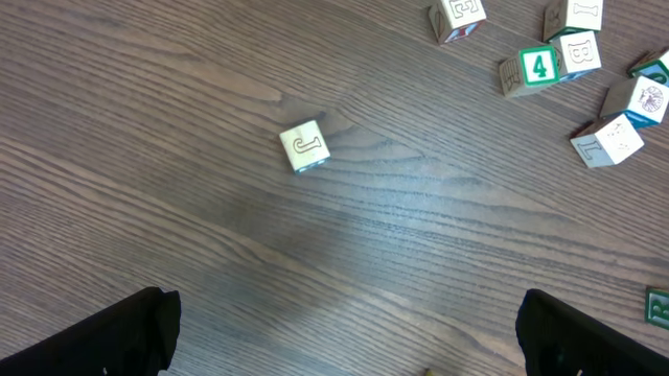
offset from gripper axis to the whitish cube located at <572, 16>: Right 191 mm / up 78 mm.
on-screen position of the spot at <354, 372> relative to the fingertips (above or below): Below.
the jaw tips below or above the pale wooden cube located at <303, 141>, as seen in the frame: Below.
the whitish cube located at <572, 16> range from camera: 271 mm.
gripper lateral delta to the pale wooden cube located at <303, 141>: Left 24 mm.
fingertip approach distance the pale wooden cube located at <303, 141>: 174 mm.
